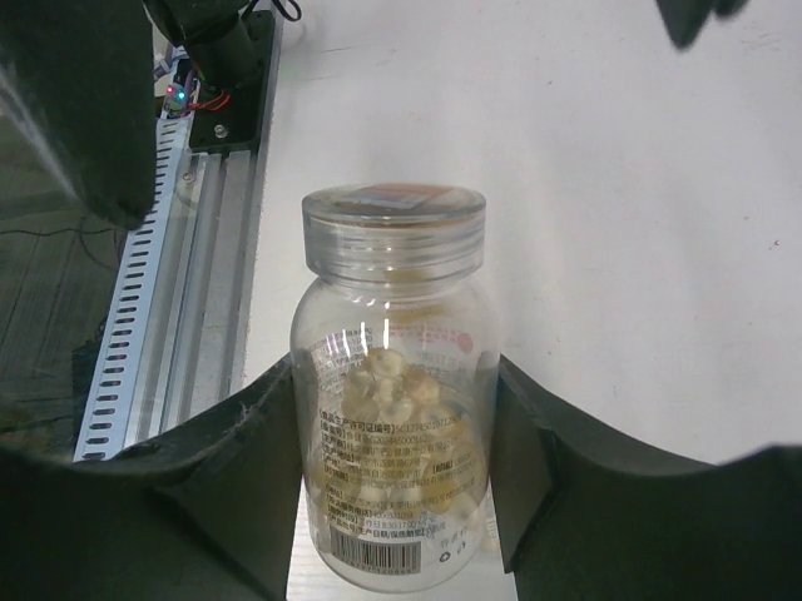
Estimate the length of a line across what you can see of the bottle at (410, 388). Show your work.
Actual size ≈ 4.7 cm
Edge pixels: (295, 388), (494, 388)
Size in the image = 494 - 295 = 199 px
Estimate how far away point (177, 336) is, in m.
0.40
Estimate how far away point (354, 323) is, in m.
0.10
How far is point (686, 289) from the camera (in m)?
0.36
